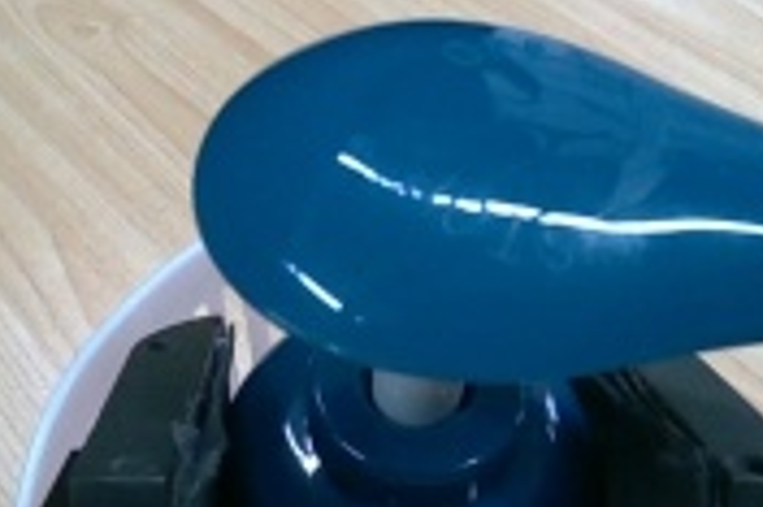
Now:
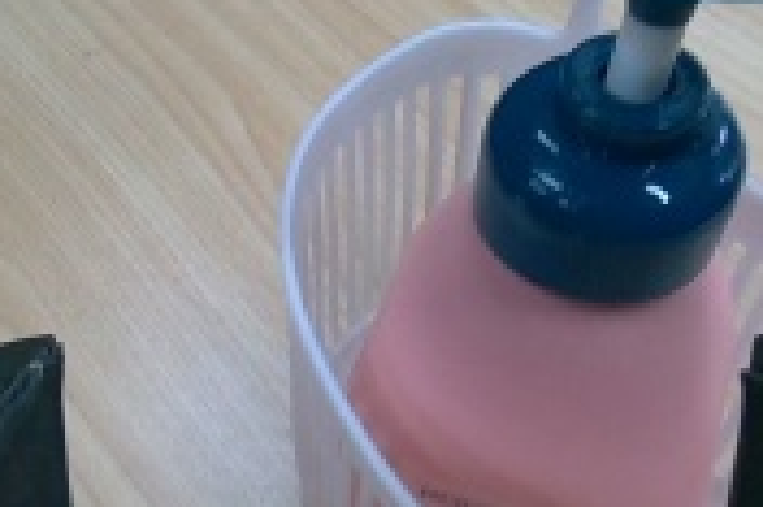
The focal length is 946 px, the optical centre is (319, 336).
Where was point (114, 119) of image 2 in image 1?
out of view
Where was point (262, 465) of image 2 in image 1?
out of view
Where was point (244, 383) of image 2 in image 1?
out of view
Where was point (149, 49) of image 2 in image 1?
out of view
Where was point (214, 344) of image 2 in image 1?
out of view
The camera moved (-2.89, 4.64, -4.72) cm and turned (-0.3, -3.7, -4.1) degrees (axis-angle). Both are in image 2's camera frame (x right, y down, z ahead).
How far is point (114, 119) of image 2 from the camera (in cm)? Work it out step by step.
Same point in image 1: out of view, so can't triangulate
Estimated depth ≈ 33.0 cm
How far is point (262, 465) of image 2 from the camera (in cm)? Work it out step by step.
Same point in image 1: out of view, so can't triangulate
Estimated depth ≈ 25.3 cm
